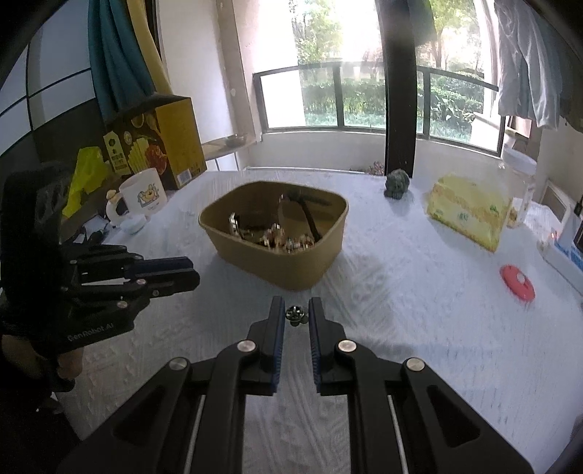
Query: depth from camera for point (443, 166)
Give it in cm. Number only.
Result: 147.9
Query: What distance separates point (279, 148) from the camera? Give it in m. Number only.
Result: 2.002
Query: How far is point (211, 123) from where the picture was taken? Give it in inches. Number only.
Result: 62.6
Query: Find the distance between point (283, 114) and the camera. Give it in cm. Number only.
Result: 188.1
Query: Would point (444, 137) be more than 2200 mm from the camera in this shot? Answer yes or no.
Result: No.
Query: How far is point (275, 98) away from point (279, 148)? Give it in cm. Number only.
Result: 51.4
